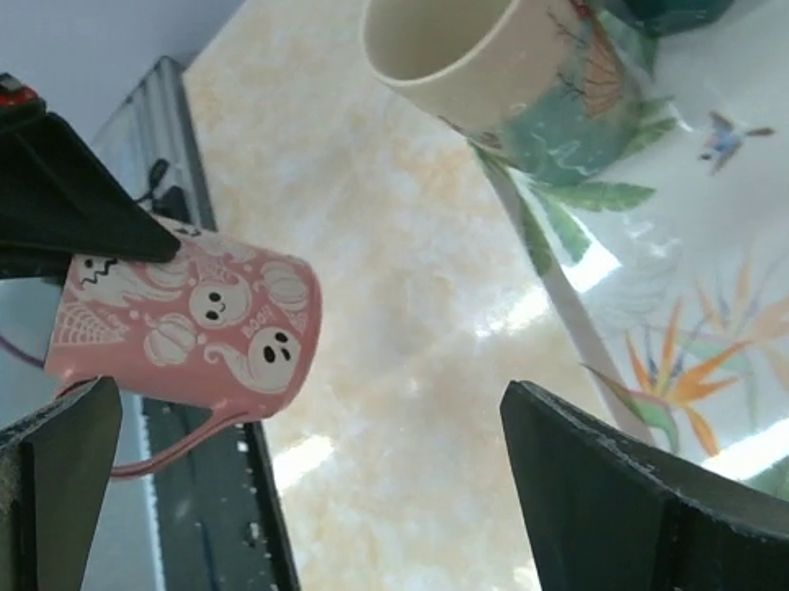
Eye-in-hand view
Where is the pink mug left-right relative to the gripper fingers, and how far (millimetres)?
Left: 49 millimetres

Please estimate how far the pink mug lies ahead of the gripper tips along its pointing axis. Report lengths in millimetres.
97 millimetres

